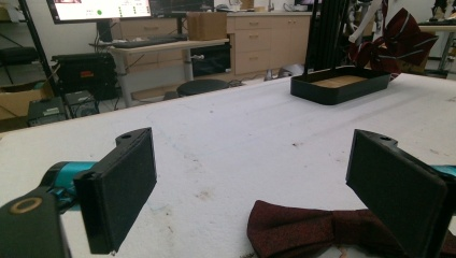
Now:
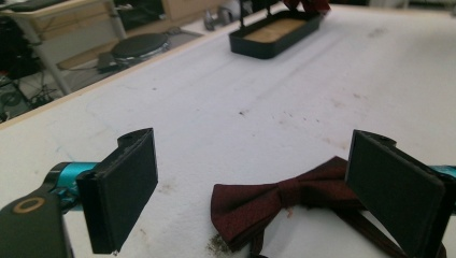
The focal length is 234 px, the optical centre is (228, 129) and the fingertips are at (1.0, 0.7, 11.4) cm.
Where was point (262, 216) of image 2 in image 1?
[310, 241]
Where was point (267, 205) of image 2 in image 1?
[317, 230]
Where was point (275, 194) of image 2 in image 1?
[328, 221]
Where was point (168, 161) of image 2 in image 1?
[211, 172]
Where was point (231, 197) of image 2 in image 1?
[274, 215]
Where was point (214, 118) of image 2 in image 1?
[265, 144]
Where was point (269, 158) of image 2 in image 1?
[321, 190]
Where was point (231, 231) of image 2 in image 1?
[270, 247]
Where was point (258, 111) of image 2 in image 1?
[313, 146]
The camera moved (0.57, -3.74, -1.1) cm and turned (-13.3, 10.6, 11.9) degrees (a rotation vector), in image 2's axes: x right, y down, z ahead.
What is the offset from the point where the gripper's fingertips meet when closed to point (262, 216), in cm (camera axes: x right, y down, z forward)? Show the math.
Same point in image 1: (310, 241)
Lens distortion: small
With the camera's turn undone = (310, 241) rotated by (13.3, -10.6, -11.9) degrees = (273, 164)
Parallax in y = 164 − 216 = -52 px
Pixels from centre = 164 − 129 = 35 px
Depth = (focal length × move down − pixels from centre × move ahead) / parallax = (234 × (-3.74) − 35 × (-1.1)) / (-52) = (-875.16 − (-38.5)) / (-52) = -836.66 / (-52) = 16.1 cm
Right of the camera = (x − centre x) × depth / focal length = (262 − 228) × 16.1 / 234 = 2.3 cm
Down from the camera = (y − centre y) × depth / focal length = (216 − 129) × 16.1 / 234 = 6.0 cm
From the fingertips = (right, down, depth) − fingertips = (2.3, 6.0, 16.1) − (1.0, 0.7, 11.4) = (1.3, 5.3, 4.7) cm
Would closing now pinch that exact spot? no
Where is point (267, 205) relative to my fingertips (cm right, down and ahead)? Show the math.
Same point in image 1: (317, 230)
Lens distortion: small
With the camera's turn undone = (317, 230) rotated by (13.3, -10.6, -11.9) degrees = (278, 153)
Parallax in y = 153 − 205 = -52 px
Pixels from centre = 153 − 129 = 24 px
Depth = (focal length × move down − pixels from centre × move ahead) / parallax = (234 × (-3.74) − 24 × (-1.1)) / (-52) = (-875.16 − (-26.4)) / (-52) = -848.76 / (-52) = 16.3 cm
Right of the camera = (x − centre x) × depth / focal length = (267 − 228) × 16.3 / 234 = 2.7 cm
Down from the camera = (y − centre y) × depth / focal length = (205 − 129) × 16.3 / 234 = 5.3 cm
From the fingertips = (right, down, depth) − fingertips = (2.7, 5.3, 16.3) − (1.0, 0.7, 11.4) = (1.7, 4.6, 4.9) cm
Would closing now pinch that exact spot? no
